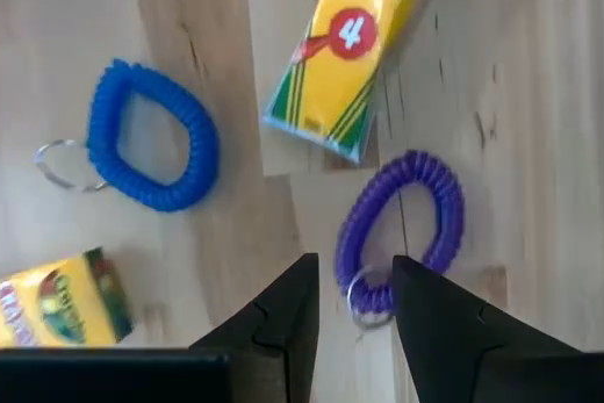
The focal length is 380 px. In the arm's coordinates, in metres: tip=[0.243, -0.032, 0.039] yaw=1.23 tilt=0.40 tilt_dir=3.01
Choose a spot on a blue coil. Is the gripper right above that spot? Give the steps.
Blue coil: at (128, 79)
Where the gripper would land: (355, 267)
Gap right in the image ≈ -0.084 m
Gap up in the image ≈ 0.071 m
Image right, in the arm's axes = (cos(yaw), sin(yaw)) = (cos(1.23), sin(1.23)) = (0.334, 0.942)
Image up, in the arm's axes = (-sin(yaw), cos(yaw)) = (-0.942, 0.334)
Move = gap right × image right + gap up × image up = -0.084 × (0.334, 0.942) + 0.071 × (-0.942, 0.334) = (-0.095, -0.055) m
Target = tip + move = (0.243, -0.032) + (-0.095, -0.055) = (0.148, -0.087) m
Distance to move = √((-0.095)² + (-0.055)²) = 0.110 m
Lined up (within 0.02 m)? 0.110 ≥ 0.02, so no
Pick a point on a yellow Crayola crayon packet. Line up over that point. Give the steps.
Yellow Crayola crayon packet: at (56, 307)
Where the gripper would land: (355, 267)
Gap right in the image ≈ -0.113 m
Gap up in the image ≈ -0.014 m
Image right, in the arm's axes = (cos(yaw), sin(yaw)) = (cos(1.23), sin(1.23)) = (0.334, 0.942)
Image up, in the arm's axes = (-sin(yaw), cos(yaw)) = (-0.942, 0.334)
Move = gap right × image right + gap up × image up = -0.113 × (0.334, 0.942) + (-0.014) × (-0.942, 0.334) = (-0.025, -0.111) m
Target = tip + move = (0.243, -0.032) + (-0.025, -0.111) = (0.218, -0.143) m
Distance to move = √((-0.025)² + (-0.111)²) = 0.114 m
Lined up before the move (within 0.02 m)? 0.114 ≥ 0.02, so no
